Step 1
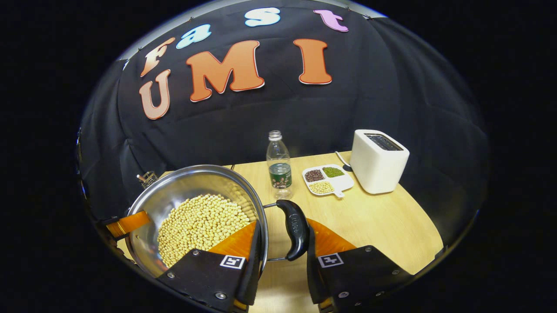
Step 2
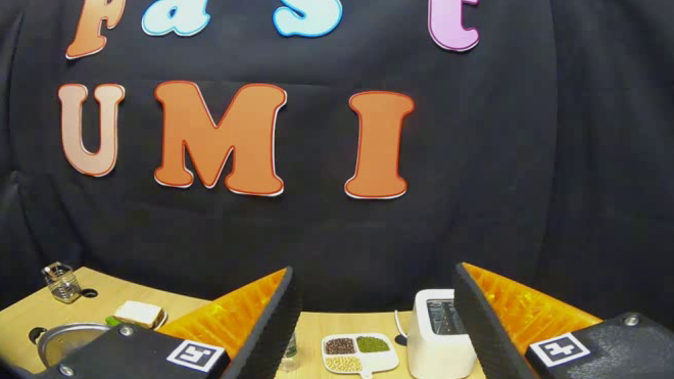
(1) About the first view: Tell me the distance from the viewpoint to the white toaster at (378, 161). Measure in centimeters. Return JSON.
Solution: {"estimate_cm": 29.6}
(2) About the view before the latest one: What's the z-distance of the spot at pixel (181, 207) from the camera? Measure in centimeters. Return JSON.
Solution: {"estimate_cm": 19.7}
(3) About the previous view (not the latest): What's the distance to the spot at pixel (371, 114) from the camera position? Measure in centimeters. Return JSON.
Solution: {"estimate_cm": 59.9}
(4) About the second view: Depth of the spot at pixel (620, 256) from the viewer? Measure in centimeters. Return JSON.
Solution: {"estimate_cm": 56.6}
